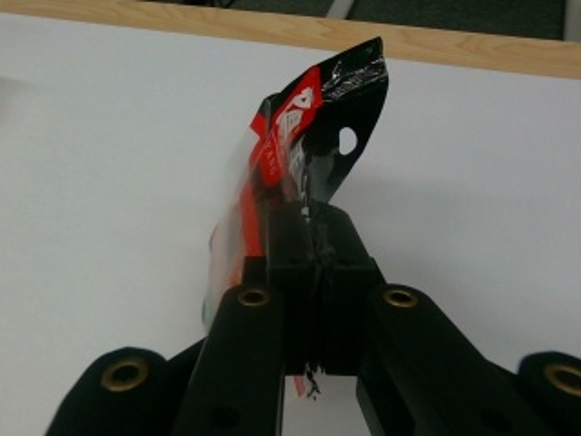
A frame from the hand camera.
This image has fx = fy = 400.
Along the camera's viewing axis, pixel <476, 133> is 28 cm out.
Between pixel <327, 242> and pixel <574, 115>, the more distant from the lens is pixel <574, 115>.
The z-distance from the camera to pixel <512, 293> is 21 cm.
Between pixel <554, 20> and pixel <89, 280>, the one closer to the camera is pixel <89, 280>.
Along the camera's viewing axis, pixel <133, 233> is 24 cm out.
